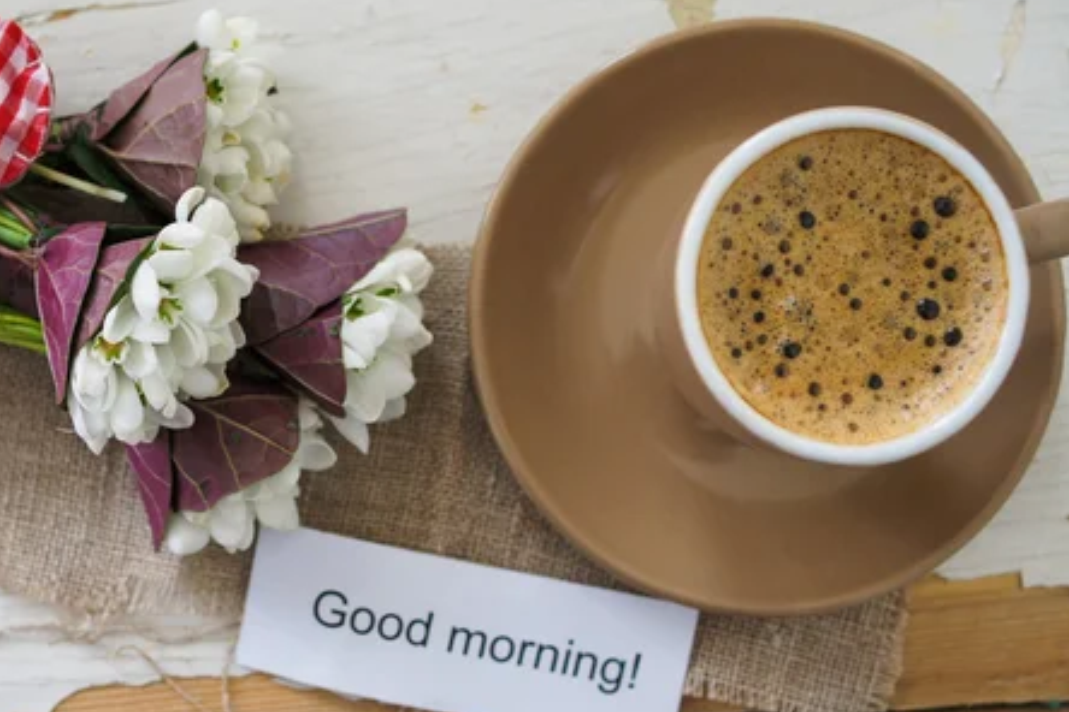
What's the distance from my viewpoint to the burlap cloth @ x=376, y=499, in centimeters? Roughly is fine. 47 centimeters, roughly.
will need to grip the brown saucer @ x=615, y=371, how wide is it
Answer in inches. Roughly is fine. I'd say 5 inches.
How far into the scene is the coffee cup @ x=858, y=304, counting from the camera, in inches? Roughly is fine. 17 inches.
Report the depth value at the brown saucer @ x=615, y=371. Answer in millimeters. The brown saucer @ x=615, y=371 sits about 445 millimeters away.
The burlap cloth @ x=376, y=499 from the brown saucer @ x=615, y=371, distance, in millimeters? Around 72 millimeters, point to point.
